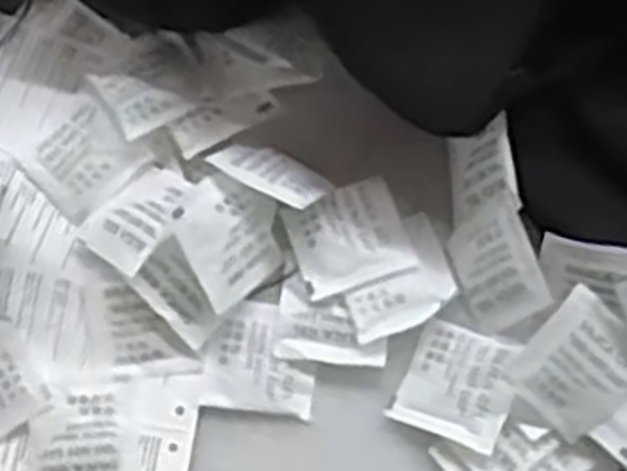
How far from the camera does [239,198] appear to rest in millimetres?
402

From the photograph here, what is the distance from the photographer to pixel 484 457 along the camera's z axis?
38.4cm

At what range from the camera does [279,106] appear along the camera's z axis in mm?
419

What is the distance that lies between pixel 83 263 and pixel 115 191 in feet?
0.096

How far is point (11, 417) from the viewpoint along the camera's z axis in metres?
0.399

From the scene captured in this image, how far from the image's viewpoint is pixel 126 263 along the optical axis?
0.392 meters

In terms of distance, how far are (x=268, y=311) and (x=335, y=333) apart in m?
0.026

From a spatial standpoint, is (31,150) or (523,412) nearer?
(523,412)

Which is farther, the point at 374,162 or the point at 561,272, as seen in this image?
the point at 374,162

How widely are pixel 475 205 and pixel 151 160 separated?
4.74 inches

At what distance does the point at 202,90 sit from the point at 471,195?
106mm

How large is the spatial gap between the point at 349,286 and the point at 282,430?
5.6 centimetres

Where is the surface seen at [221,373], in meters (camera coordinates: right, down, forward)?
(-0.033, 0.049, 0.402)

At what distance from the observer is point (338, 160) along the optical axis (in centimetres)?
42.3

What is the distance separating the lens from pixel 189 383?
1.323ft

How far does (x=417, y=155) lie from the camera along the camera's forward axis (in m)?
0.419

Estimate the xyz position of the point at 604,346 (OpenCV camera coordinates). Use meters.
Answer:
(0.096, 0.037, 0.375)

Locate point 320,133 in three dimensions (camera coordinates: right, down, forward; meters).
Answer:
(0.003, -0.038, 0.422)

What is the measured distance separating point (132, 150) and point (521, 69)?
145mm

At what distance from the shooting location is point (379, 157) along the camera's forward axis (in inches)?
16.59
